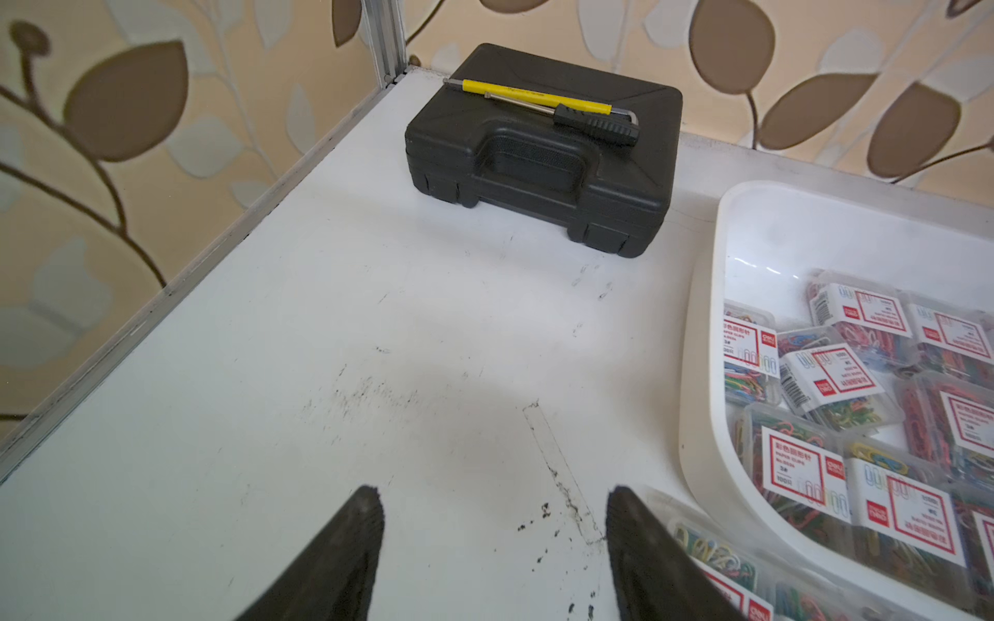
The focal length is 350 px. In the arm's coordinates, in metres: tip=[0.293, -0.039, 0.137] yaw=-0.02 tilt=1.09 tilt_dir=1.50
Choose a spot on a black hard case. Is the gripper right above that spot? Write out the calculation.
Black hard case: at (492, 151)
Spot straight below the gripper: (474, 541)
Offset right in the picture ~ 0.003 m
Offset up in the picture ~ 0.277 m
Picture right, in the arm's axes = (cos(yaw), sin(yaw)) = (cos(-0.02), sin(-0.02)) = (1.000, -0.020)
Picture up, in the arm's axes = (-sin(yaw), cos(yaw)) = (0.020, 1.000)
Move = offset right * picture right + offset up * picture up = 0.003 * (1.000, -0.020) + 0.277 * (0.020, 1.000) = (0.009, 0.277) m
Goal = tip + move = (0.293, -0.039) + (0.009, 0.277) = (0.302, 0.238) m
Distance to move = sqrt(0.009**2 + 0.277**2) = 0.277 m
Lined up (within 0.02 m)? 0.277 >= 0.02, so no
